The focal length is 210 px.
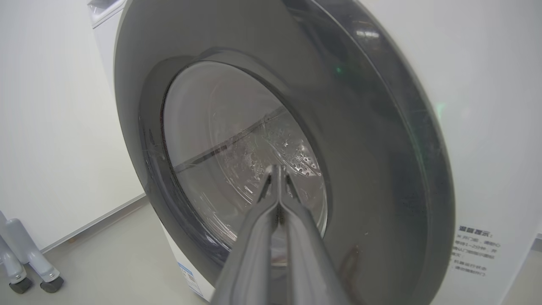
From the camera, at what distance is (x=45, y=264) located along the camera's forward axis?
621 millimetres

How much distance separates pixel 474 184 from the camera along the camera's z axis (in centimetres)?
11.4

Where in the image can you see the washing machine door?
[381,178]

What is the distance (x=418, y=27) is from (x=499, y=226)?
0.401 ft

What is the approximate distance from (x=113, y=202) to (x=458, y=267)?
45.42 inches

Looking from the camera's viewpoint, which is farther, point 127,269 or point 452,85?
point 127,269

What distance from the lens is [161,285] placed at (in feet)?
1.96

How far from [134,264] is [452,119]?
2.876 feet

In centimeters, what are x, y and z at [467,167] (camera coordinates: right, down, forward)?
(11.1, 0.9, 11.3)

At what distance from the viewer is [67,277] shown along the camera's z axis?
0.63 metres

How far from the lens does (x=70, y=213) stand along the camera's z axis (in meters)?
0.78

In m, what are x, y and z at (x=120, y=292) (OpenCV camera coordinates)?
(-0.436, 0.412, 0.583)

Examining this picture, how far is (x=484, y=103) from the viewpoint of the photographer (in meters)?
0.10

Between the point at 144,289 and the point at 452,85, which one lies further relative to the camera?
the point at 144,289

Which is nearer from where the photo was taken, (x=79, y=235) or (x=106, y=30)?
(x=106, y=30)

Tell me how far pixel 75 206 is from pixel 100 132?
305 mm

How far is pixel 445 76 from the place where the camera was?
10.5 centimetres

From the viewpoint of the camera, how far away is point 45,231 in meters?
0.72
